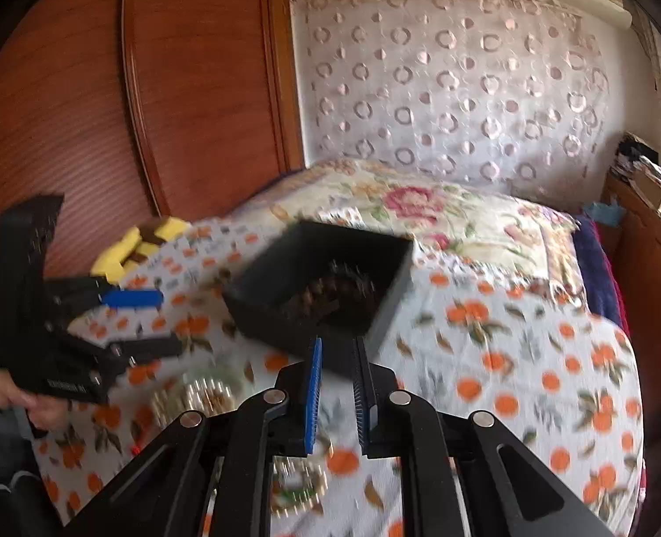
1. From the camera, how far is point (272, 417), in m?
That's 0.069 meters.
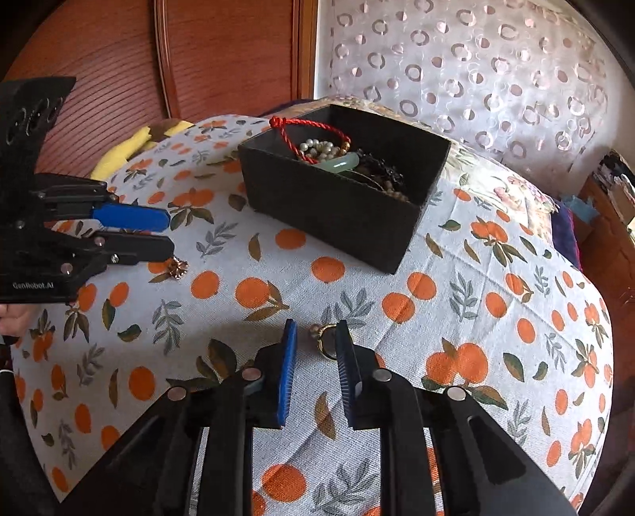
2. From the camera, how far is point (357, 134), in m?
That's 0.214 meters.
